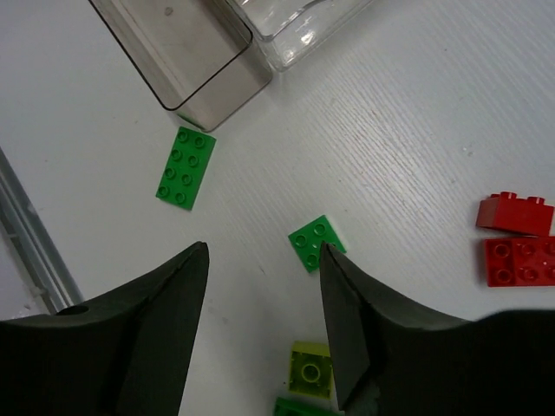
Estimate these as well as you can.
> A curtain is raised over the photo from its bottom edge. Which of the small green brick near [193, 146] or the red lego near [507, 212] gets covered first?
the red lego
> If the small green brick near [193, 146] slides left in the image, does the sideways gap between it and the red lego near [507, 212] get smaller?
no
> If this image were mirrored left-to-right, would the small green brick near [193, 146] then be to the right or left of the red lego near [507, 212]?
right
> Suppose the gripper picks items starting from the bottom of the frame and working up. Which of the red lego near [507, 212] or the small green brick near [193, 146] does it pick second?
the small green brick
